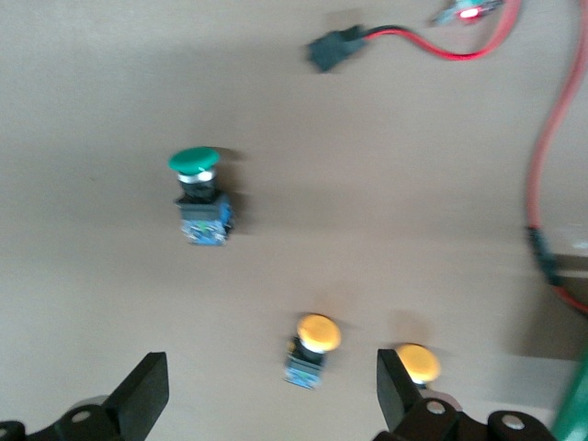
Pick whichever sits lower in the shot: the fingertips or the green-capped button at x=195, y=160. the fingertips
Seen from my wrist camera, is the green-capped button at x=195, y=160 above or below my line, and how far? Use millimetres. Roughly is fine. up: 102 mm
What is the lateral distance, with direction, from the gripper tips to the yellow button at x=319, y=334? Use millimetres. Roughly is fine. right: 31 mm
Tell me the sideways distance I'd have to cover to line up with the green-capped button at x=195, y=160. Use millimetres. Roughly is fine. left: 69 mm
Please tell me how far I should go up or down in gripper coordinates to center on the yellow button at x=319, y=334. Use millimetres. down: 58 mm
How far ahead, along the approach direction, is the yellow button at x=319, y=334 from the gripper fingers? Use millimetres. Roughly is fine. 170 mm
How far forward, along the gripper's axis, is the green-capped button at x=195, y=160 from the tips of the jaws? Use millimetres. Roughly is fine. 121 mm
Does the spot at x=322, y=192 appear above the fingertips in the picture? yes
